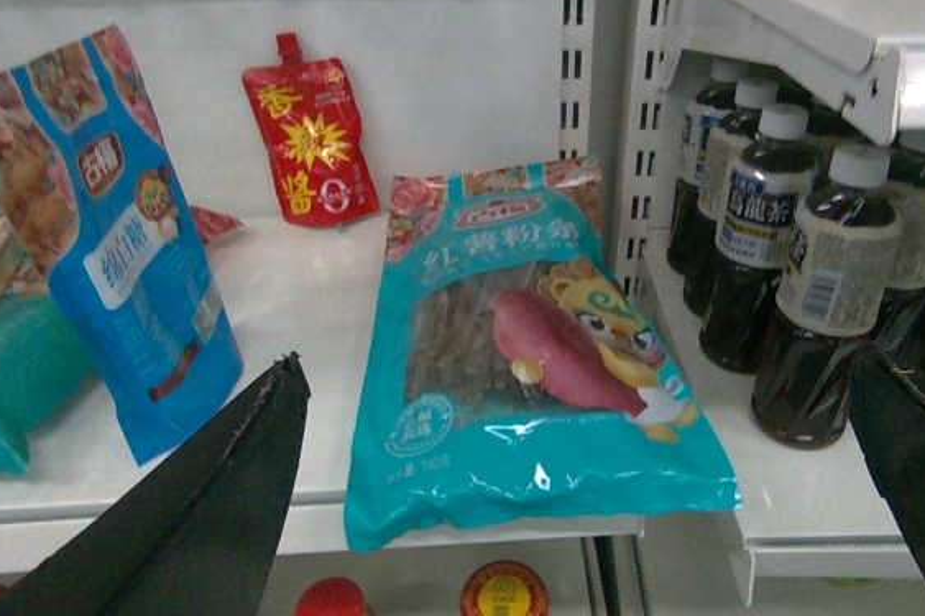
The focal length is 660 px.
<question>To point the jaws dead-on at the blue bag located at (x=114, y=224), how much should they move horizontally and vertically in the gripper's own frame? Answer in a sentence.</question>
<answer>It's 21.9 centimeters to the left and 10.0 centimeters down in the gripper's frame.</answer>
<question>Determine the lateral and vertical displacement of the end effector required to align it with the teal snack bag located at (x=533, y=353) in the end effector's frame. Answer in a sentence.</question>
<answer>Move the gripper 0.4 centimeters to the right and 19.0 centimeters down.</answer>
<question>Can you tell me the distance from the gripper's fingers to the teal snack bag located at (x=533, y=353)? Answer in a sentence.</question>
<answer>The fingertips are 29.8 centimeters from the teal snack bag located at (x=533, y=353).</answer>
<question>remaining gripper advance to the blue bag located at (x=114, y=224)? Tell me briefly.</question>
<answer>Approximately 23.0 centimeters.</answer>
